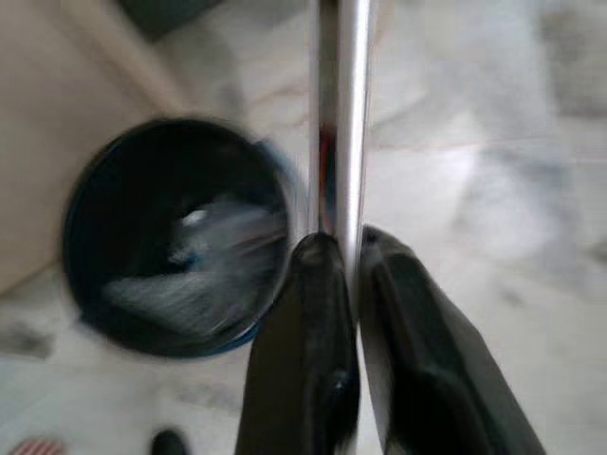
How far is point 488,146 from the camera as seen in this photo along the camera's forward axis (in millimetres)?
735

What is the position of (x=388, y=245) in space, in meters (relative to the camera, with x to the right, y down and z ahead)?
(0.018, 0.005, 0.080)

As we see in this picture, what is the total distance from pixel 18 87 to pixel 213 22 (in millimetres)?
577

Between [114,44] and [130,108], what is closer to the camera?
[114,44]

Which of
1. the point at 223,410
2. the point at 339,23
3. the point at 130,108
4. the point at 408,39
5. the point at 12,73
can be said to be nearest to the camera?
the point at 339,23

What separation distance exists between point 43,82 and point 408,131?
1.939 feet

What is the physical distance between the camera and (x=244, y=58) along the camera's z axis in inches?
32.69

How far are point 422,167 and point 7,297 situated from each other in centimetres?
89.8

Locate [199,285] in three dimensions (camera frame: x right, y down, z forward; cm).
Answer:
(-14.5, 8.7, 53.4)

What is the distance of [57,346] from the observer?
778mm

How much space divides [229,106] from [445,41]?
478 millimetres

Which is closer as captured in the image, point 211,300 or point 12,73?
point 12,73

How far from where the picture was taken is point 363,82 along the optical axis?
81mm

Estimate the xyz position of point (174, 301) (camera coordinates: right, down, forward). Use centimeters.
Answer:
(-16.7, 10.2, 49.5)

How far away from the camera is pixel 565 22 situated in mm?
823

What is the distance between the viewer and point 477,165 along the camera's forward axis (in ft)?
2.371

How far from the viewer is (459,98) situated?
2.515ft

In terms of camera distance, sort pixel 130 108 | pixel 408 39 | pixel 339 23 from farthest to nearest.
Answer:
pixel 408 39, pixel 130 108, pixel 339 23

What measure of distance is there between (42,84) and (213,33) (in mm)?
548

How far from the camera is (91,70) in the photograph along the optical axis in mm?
388

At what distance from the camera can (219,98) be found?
0.819m

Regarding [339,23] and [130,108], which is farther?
[130,108]

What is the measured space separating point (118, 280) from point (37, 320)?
1.572 ft
